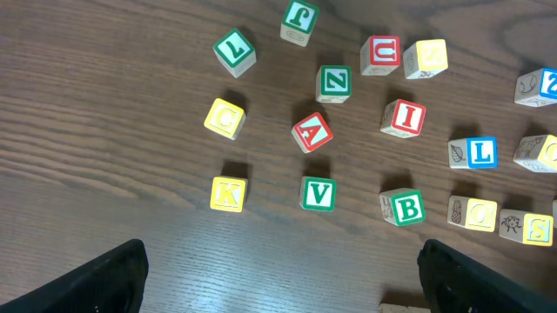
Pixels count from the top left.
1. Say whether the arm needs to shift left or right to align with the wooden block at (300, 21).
right
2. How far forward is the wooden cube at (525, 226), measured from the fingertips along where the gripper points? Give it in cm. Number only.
14.6
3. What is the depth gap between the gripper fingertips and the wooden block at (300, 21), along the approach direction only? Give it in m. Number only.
0.233
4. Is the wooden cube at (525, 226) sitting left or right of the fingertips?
right
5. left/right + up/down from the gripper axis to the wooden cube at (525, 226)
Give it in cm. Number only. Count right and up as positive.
(24.1, -11.0)
